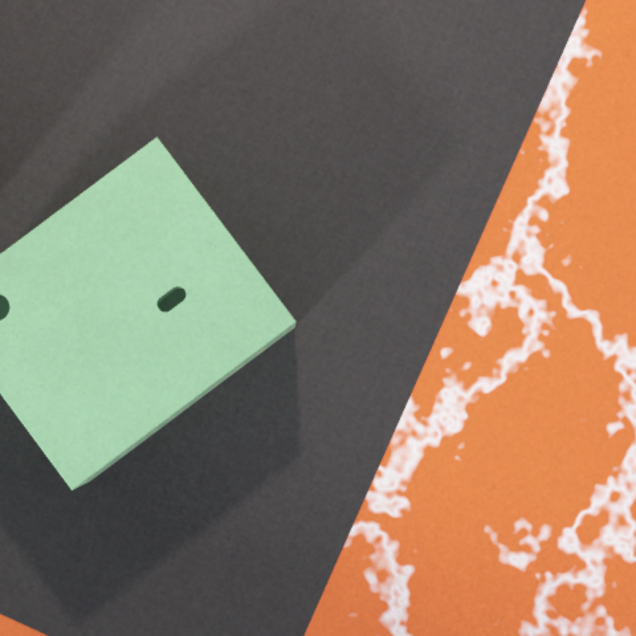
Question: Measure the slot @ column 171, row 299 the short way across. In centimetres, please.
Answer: 0.8 centimeters.

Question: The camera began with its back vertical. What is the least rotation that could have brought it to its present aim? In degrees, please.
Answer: 87 degrees.

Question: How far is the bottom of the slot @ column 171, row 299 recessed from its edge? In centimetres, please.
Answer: 1.6 centimeters.

